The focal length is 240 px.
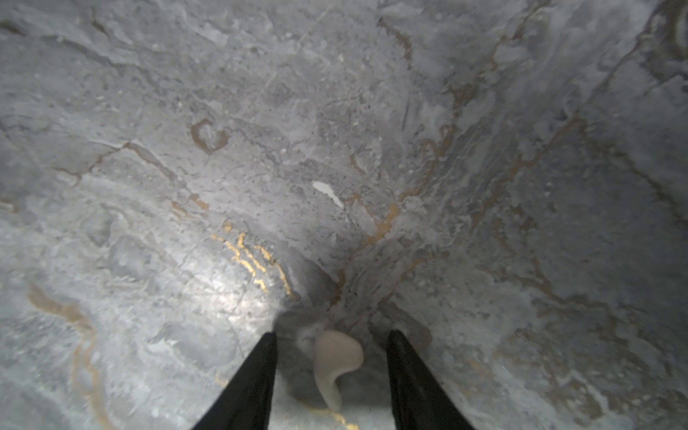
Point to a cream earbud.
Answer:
(334,361)

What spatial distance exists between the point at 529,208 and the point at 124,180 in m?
0.160

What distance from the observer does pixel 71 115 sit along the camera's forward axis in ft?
0.306

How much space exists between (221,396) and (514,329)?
10.8cm

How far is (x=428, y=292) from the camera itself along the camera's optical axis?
9.6cm

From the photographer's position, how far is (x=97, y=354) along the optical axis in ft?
0.323

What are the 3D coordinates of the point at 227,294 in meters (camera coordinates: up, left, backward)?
(-0.032, 0.043, -0.097)

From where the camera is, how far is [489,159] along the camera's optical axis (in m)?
0.093

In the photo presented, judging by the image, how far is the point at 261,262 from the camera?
9.6 centimetres

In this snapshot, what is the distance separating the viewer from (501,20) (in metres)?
0.090

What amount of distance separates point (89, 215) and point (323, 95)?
103 mm

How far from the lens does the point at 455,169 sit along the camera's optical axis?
9.3cm

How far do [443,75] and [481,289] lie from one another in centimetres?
8.0

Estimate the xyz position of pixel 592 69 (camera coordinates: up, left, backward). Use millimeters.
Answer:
(50, -99, -91)

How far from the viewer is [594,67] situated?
0.299 feet
